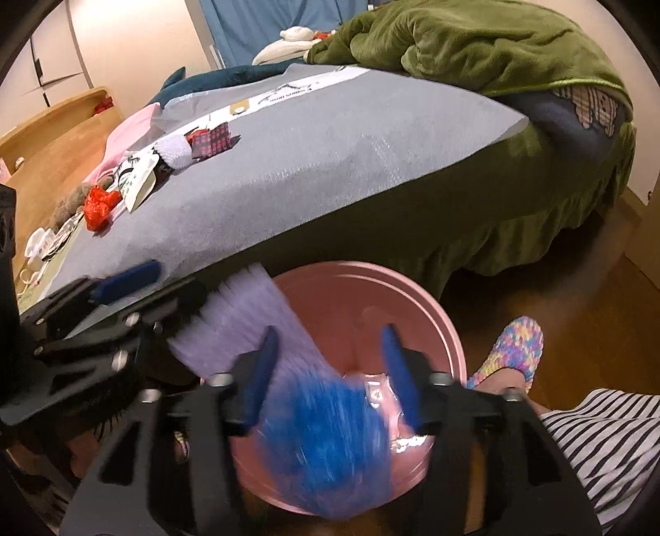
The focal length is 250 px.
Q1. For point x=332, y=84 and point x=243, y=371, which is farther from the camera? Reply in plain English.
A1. Point x=332, y=84, it's more distant.

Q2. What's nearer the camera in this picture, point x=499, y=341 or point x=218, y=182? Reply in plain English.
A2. That's point x=218, y=182.

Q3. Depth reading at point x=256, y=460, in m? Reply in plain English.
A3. Point x=256, y=460 sits about 0.190 metres away.

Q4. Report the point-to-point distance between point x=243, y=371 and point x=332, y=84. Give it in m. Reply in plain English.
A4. Approximately 0.680 metres.

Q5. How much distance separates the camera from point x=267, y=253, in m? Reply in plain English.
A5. I'd say 0.254 metres.

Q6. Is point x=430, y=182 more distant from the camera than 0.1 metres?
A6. yes

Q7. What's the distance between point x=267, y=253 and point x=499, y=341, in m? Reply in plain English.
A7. About 0.407 metres apart.

